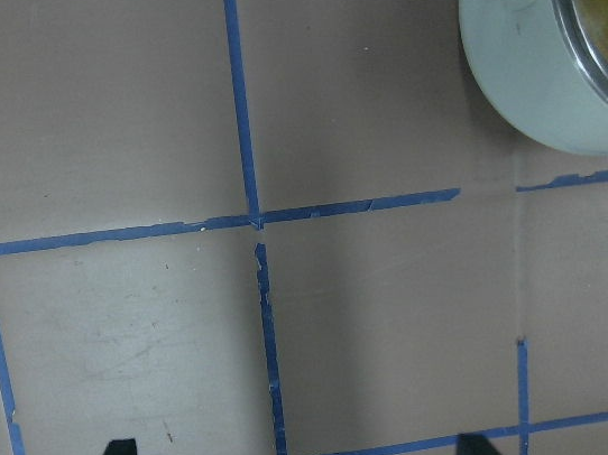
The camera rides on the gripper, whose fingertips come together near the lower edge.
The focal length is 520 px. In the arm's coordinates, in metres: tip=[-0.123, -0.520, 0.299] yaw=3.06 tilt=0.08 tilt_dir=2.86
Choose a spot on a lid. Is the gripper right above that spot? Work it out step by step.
Lid: at (581, 11)
Going straight down, the gripper lands at: (240, 283)
Error right in the image: about 0.206 m
Error up in the image: about 0.185 m
Image right, in the arm's axes = (cos(yaw), sin(yaw)) = (cos(3.06), sin(3.06)) = (-0.997, 0.082)
Image up, in the arm's axes = (-sin(yaw), cos(yaw)) = (-0.082, -0.997)
Move = error right * image right + error up * image up = 0.206 * (-0.997, 0.082) + 0.185 * (-0.082, -0.997) = (-0.221, -0.168) m
New position = tip + move = (-0.123, -0.520) + (-0.221, -0.168) = (-0.344, -0.688) m
Length of the move = sqrt((-0.221)^2 + (-0.168)^2) = 0.278 m
Lined up (within 0.02 m)? 0.278 >= 0.02, so no
